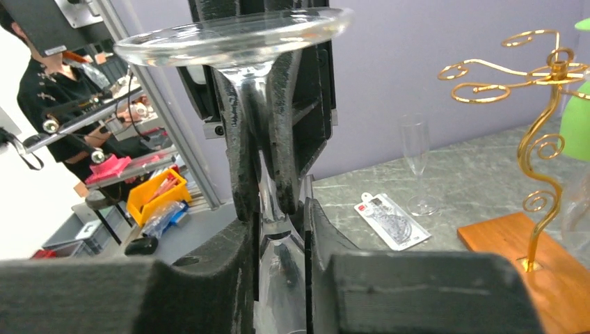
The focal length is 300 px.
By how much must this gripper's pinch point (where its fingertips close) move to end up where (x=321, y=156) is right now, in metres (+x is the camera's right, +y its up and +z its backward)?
(0.066, 0.045, -0.711)

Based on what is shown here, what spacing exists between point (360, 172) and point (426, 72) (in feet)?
1.01

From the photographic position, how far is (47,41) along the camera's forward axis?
2.483ft

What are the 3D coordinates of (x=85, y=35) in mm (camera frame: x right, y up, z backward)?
(-586, 356, -815)

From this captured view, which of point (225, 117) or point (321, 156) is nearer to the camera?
point (225, 117)

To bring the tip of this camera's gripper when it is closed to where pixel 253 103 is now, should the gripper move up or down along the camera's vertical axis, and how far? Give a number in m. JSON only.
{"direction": "up", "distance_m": 0.041}

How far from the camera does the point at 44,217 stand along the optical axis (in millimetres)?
2436

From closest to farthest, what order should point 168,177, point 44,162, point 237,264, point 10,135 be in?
point 237,264, point 168,177, point 10,135, point 44,162

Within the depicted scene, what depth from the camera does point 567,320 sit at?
38.6cm

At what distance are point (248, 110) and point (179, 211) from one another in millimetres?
875

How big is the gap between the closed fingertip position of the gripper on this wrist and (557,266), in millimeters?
508

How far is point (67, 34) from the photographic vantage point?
786 millimetres

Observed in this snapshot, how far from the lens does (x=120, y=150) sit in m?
1.35

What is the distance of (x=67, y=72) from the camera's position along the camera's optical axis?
115.6cm

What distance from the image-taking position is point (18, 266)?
3.3 centimetres

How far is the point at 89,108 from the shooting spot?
109.5 cm

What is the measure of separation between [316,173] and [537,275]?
0.56m

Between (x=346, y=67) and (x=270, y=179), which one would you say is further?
(x=346, y=67)

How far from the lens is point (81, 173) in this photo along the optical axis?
52.31 inches

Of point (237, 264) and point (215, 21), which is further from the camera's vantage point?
point (215, 21)

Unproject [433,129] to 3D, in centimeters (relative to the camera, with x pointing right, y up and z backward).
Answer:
(36.6, 10.0, -82.5)

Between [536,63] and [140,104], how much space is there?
1.11 m

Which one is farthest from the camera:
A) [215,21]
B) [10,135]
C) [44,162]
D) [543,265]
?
[44,162]

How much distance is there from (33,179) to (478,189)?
310.3 cm

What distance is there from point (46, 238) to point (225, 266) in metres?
3.18

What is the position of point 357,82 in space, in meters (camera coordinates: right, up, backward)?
(0.146, 0.211, -0.764)

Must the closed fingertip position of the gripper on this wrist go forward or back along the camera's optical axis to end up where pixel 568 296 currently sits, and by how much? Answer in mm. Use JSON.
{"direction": "forward", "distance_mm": 260}
